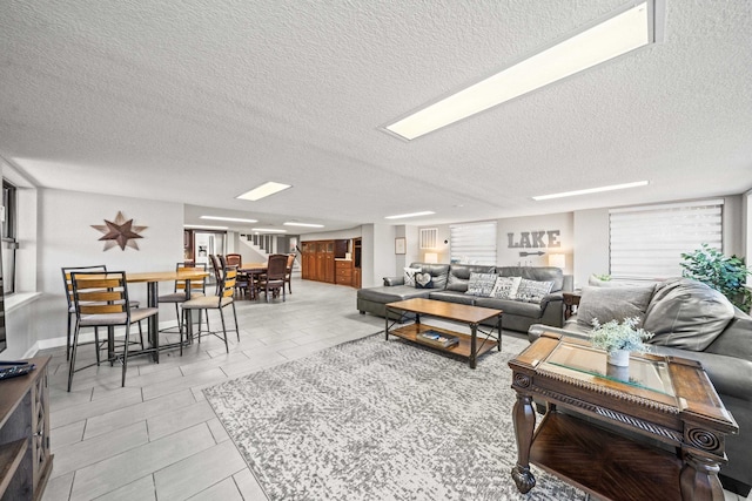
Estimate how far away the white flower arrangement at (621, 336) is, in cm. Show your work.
Opposite edges: (588, 334), (654, 334)
Real span ≈ 33.0 cm
Span in pixels = 654 - 588 = 66 px
Focal length ≈ 270 px
Distance from the camera = focal length × real span / span in pixels = 270 × 33.0 / 66 = 135.0 cm
